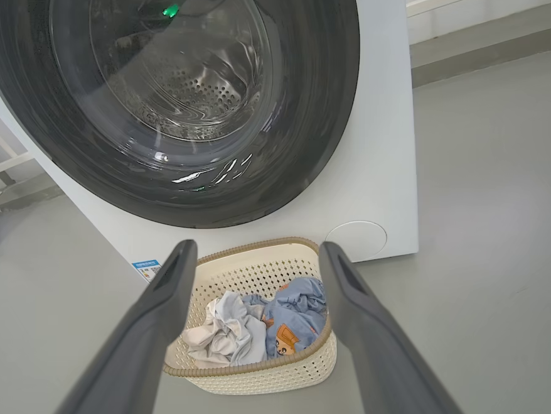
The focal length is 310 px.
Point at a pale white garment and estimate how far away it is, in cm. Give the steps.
Location: (224, 342)
Endpoints: (195, 360), (256, 317)
Apparent span = √((256 − 195)² + (360 − 317)²) = 75 px
True span ≈ 12.2 cm
Distance from the camera = focal length × true span ÷ apparent span = 310 × 12.2 ÷ 75 = 50.4 cm
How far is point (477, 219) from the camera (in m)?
0.579
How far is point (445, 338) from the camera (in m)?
0.446
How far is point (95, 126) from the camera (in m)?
0.467
